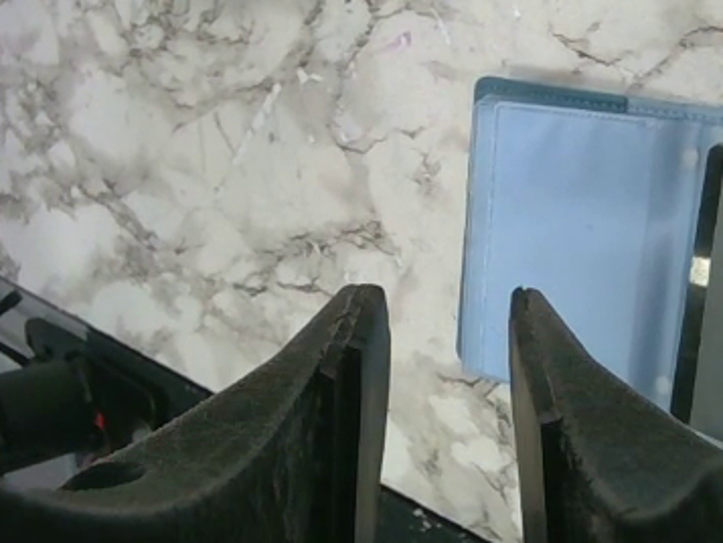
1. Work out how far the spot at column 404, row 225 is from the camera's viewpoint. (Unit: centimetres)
About 35.8 cm.
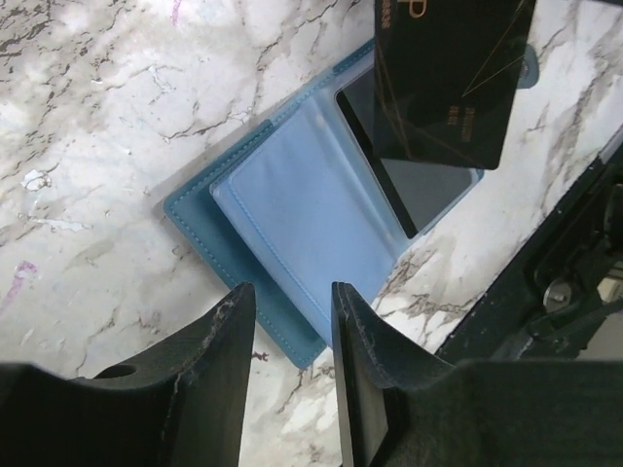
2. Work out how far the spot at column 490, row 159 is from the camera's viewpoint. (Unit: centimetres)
About 17.1 cm.
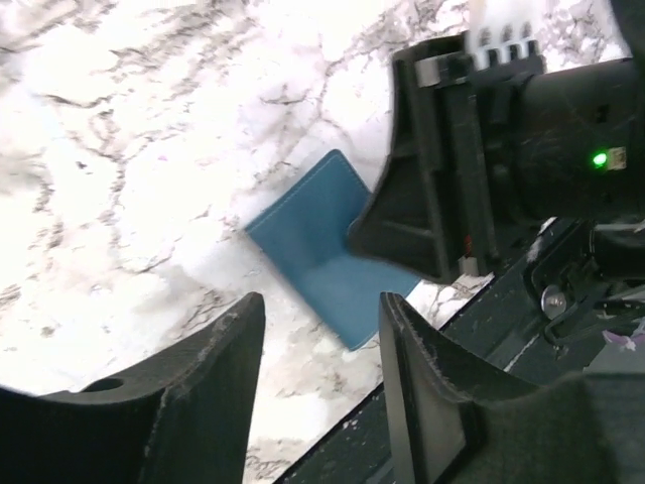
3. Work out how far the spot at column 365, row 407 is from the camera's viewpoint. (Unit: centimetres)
About 29.1 cm.
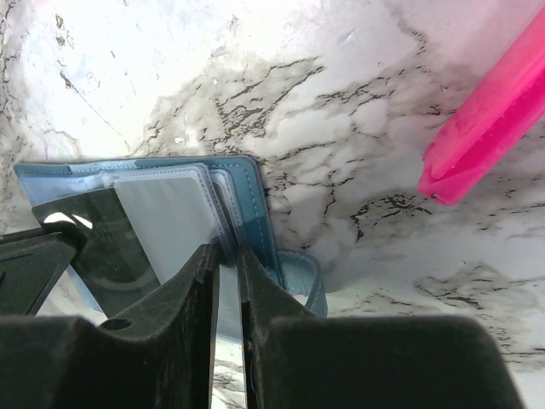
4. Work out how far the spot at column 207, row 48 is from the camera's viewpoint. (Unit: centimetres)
About 11.6 cm.
